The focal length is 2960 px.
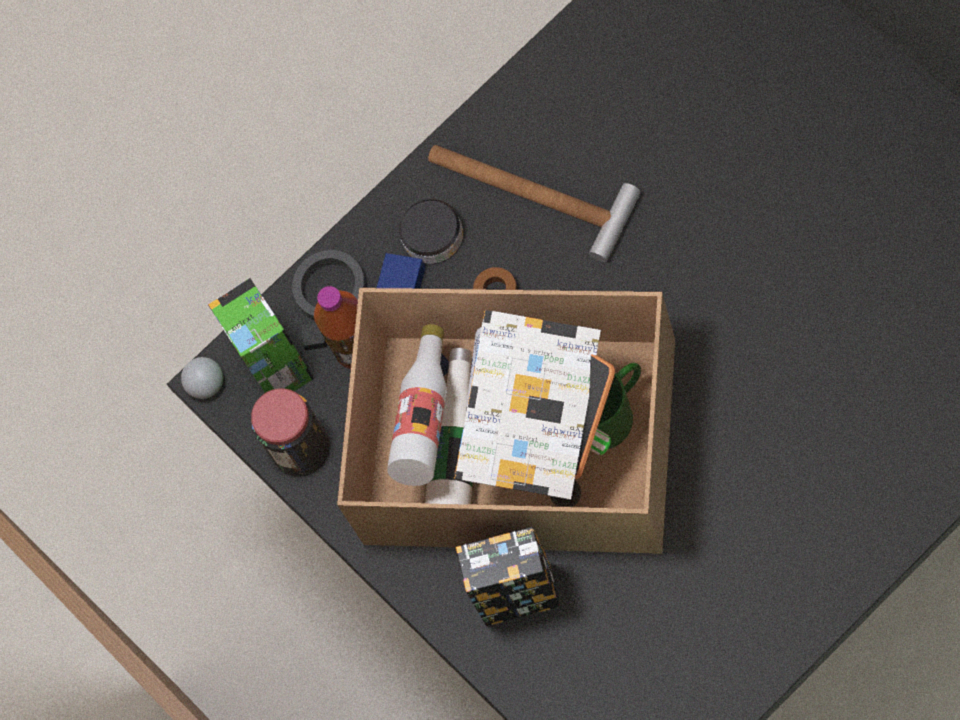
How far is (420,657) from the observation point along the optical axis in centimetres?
478.0

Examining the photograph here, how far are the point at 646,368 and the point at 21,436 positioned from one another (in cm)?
146.6

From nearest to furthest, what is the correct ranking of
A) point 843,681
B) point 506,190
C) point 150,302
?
point 506,190 → point 843,681 → point 150,302

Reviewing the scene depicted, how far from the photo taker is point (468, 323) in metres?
3.972

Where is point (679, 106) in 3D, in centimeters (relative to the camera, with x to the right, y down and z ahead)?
(27.6, -35.1, 410.5)

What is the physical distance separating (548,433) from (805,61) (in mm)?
689

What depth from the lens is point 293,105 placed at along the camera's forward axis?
16.989ft

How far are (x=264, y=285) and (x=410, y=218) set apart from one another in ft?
3.380

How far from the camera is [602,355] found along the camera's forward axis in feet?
13.083

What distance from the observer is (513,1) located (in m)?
5.181

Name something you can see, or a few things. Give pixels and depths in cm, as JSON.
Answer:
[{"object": "block", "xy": [312, 337], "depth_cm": 405.0}, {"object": "ball", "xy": [202, 378], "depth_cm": 401.5}]

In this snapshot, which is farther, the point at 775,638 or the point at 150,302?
the point at 150,302

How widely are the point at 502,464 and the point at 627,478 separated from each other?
0.672 ft

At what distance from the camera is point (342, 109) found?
516.0 cm

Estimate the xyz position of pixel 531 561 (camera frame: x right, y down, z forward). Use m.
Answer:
(0.065, 0.254, 3.735)

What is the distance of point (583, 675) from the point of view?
151.03 inches

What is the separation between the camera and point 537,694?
12.589ft

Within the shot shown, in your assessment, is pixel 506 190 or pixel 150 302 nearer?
pixel 506 190
